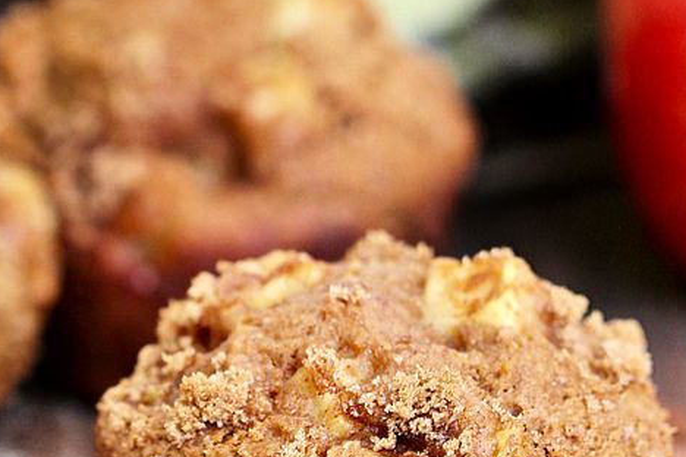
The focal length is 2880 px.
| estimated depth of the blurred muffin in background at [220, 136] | 0.452 m |
